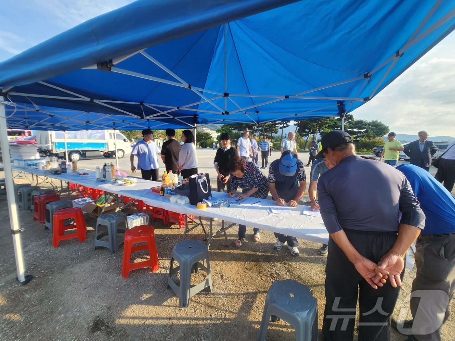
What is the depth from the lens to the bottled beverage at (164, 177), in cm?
287.1
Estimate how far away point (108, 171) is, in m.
3.69
